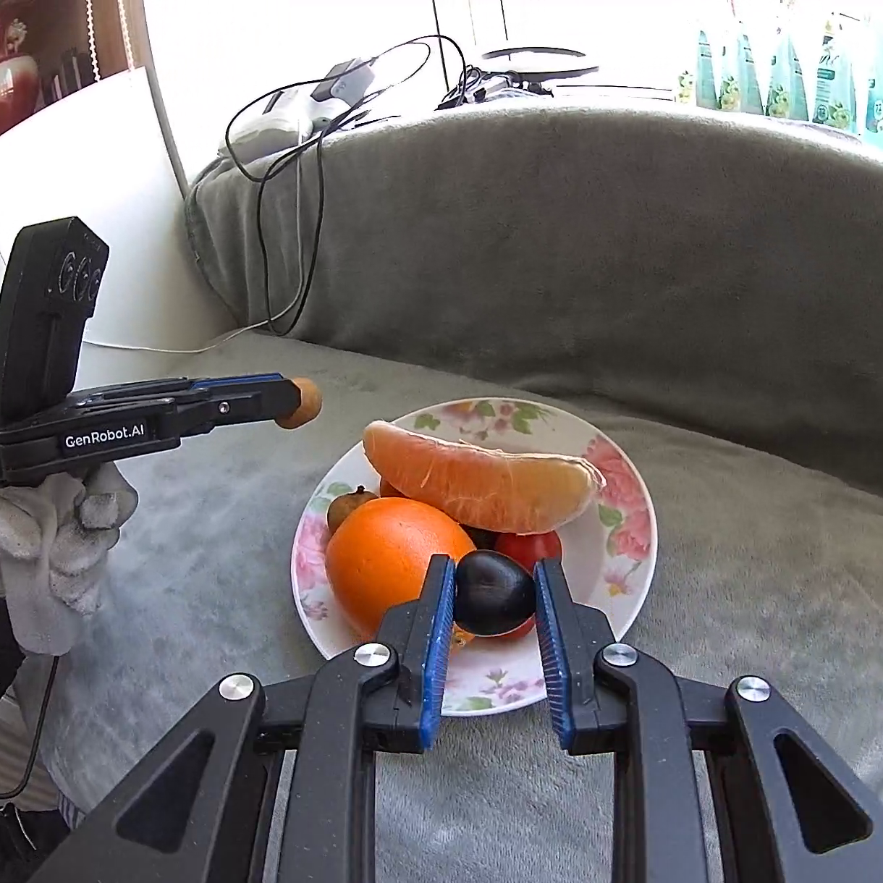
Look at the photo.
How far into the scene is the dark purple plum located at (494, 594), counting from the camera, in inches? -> About 4.5 inches.
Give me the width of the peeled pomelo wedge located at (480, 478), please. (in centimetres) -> About 3.6 centimetres.
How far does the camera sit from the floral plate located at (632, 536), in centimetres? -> Approximately 19.6 centimetres.
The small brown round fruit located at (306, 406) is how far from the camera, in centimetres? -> Maybe 20.4 centimetres.
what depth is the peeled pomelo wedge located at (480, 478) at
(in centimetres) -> Around 18.9 centimetres.
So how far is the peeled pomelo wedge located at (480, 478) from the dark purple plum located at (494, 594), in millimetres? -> roughly 79 millimetres
